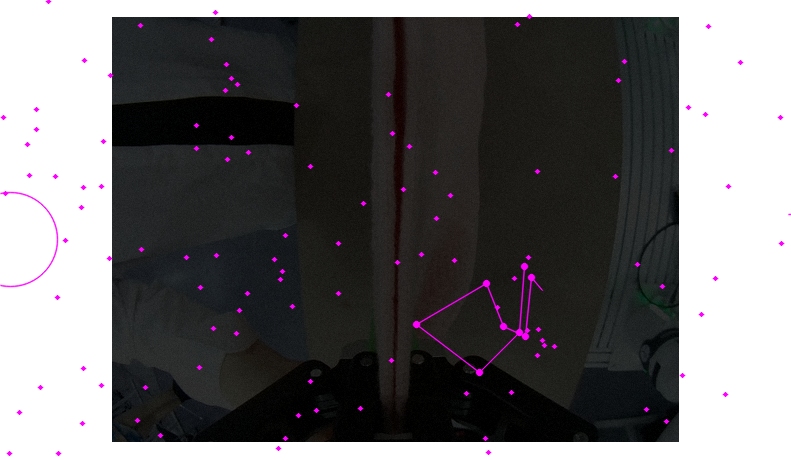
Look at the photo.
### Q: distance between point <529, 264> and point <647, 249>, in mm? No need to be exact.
347 mm

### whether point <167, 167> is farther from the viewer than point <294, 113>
no

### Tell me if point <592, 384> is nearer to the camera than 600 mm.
no

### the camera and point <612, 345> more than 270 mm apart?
yes

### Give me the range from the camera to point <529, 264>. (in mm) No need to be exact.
521 mm

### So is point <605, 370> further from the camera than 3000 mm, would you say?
no

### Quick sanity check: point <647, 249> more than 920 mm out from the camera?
no

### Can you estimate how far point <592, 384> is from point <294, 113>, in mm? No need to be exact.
1929 mm

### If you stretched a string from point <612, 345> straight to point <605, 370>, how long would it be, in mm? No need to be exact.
1115 mm

